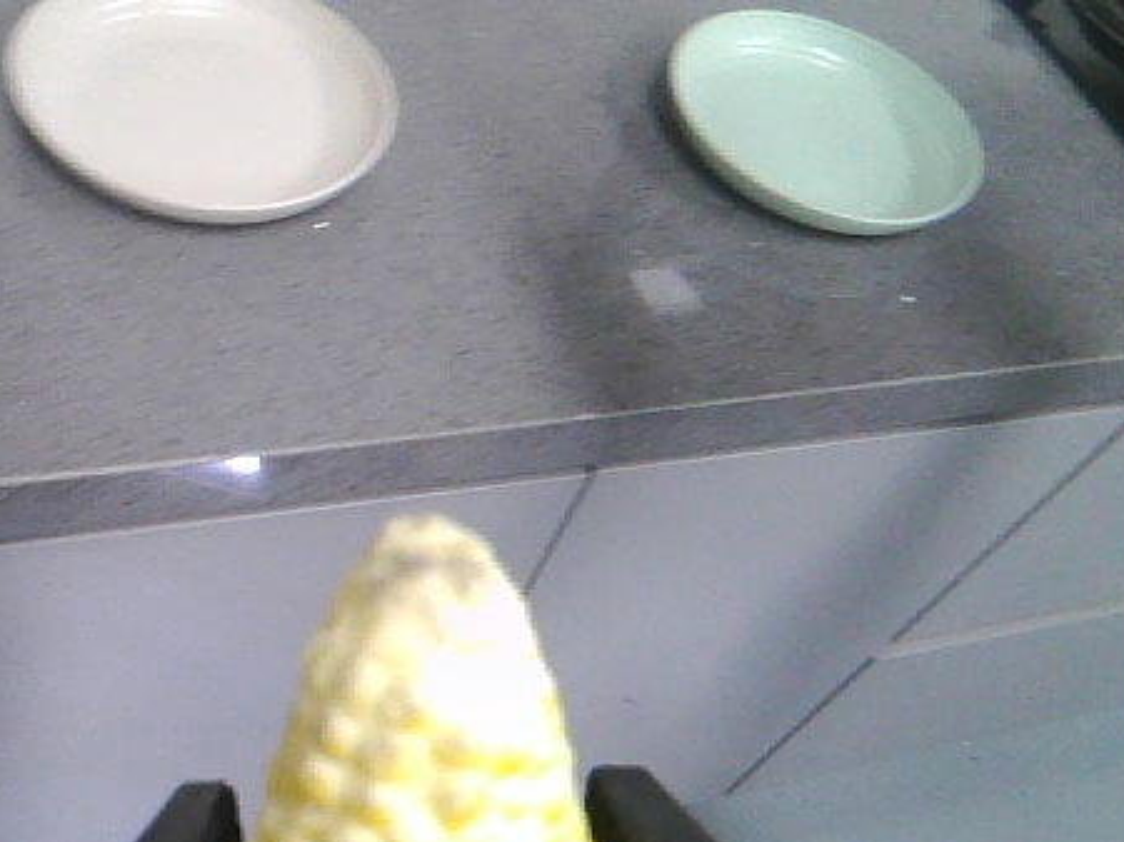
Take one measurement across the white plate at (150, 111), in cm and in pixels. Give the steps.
Real size ≈ 20.0 cm
Edge pixels: (16, 111), (395, 111)
Size in the image = 395 - 16 = 379 px
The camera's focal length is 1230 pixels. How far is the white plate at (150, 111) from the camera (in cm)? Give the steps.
Distance = focal length · real size / size in the image = 1230 · 20.0 / 379 = 64.9 cm
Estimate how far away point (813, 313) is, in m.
0.689
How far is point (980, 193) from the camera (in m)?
0.784
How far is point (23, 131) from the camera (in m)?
0.644
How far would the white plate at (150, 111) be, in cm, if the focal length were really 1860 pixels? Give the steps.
Distance = focal length · real size / size in the image = 1860 · 20.0 / 379 = 98.2 cm
